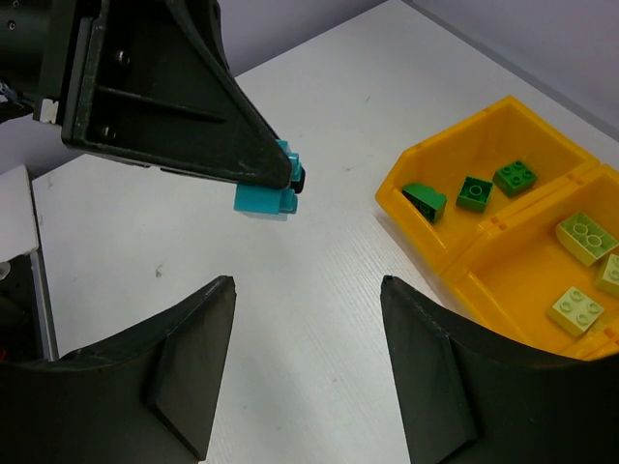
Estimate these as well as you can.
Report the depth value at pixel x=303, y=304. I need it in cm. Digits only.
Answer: 41.5
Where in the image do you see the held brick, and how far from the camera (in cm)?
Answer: x=266, y=196, 15.5 cm
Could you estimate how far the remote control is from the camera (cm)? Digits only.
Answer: remote control not visible
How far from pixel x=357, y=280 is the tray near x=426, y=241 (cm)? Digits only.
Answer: 8.5
